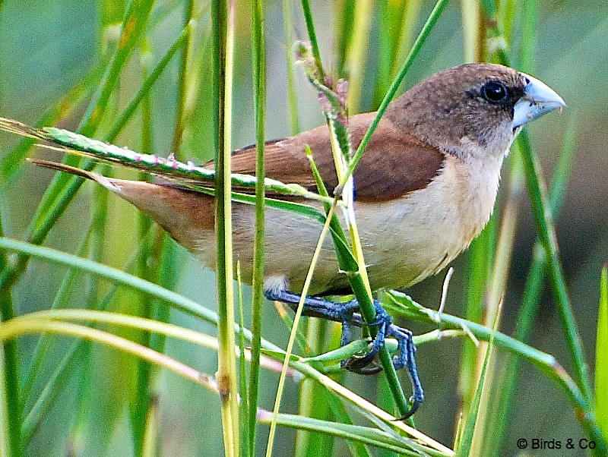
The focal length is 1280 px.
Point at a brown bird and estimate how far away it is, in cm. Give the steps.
Pixel: (392, 193)
Edges: (202, 257), (563, 105)
Span in pixels = sqrt((563 - 202)**2 + (257 - 105)**2) = 392 px
Physical span ~ 8.3 cm
Distance from the camera = focal length * physical span / span in pixels = 1280 * 8.3 / 392 = 27.1 cm
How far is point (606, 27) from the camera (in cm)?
33.2
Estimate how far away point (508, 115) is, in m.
0.297
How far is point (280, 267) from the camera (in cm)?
26.7
